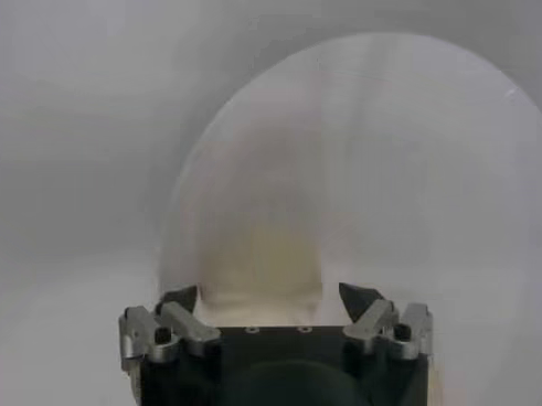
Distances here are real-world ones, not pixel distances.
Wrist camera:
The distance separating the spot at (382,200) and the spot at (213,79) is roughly 14.1 cm.
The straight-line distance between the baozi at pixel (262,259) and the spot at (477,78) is 19.4 cm.
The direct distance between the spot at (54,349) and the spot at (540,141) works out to 36.3 cm.
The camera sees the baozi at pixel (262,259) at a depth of 24.2 cm.
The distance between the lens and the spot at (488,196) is 27.7 cm.
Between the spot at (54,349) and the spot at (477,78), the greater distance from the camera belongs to the spot at (477,78).
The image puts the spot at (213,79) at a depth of 23.3 cm.
